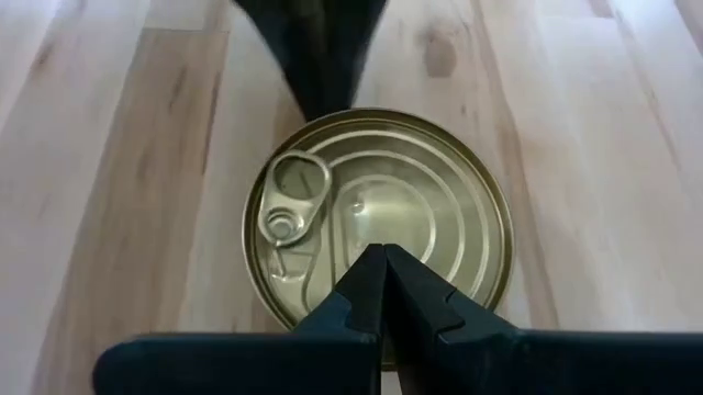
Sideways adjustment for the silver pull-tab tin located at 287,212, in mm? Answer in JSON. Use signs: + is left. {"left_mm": 31}
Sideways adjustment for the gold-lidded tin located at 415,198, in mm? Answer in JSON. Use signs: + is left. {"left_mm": -12}
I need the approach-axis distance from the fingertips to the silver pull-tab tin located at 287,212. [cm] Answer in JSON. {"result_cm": 1}
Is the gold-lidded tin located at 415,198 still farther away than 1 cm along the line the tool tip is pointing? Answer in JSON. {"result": true}
